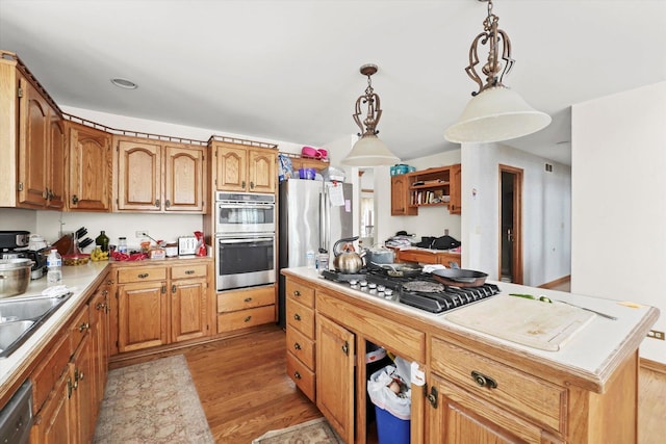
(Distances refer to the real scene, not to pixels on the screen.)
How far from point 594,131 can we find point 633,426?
2.68m

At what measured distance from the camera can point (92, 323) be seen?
1620mm

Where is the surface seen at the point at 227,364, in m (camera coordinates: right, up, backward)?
(-0.94, -1.27, -2.55)

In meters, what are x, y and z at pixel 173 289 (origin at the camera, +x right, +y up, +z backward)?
(-1.59, -0.67, -2.84)

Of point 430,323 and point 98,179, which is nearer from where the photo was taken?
point 430,323

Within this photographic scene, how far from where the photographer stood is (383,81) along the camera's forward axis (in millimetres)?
2365

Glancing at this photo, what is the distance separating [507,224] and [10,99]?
21.5 feet

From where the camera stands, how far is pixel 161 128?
330 centimetres

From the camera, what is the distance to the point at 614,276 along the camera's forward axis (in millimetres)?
2633

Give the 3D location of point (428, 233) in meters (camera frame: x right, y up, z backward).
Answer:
(1.62, -0.20, -4.88)

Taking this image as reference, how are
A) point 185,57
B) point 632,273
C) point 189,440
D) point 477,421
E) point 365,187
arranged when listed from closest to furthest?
point 477,421 < point 189,440 < point 185,57 < point 632,273 < point 365,187

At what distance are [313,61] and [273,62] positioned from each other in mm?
295

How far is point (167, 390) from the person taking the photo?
2.16 metres

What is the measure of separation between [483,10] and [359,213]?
2496mm

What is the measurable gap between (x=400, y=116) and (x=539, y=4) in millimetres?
1700

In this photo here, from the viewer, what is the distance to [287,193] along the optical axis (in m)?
3.33

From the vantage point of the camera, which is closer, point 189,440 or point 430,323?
point 430,323

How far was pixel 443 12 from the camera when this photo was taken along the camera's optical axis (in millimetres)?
1576

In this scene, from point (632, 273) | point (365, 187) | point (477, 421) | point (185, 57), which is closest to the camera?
point (477, 421)

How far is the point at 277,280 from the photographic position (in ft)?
11.1

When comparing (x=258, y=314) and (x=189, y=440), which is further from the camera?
(x=258, y=314)

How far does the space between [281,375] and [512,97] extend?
2.43m

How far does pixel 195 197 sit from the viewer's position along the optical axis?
3148mm
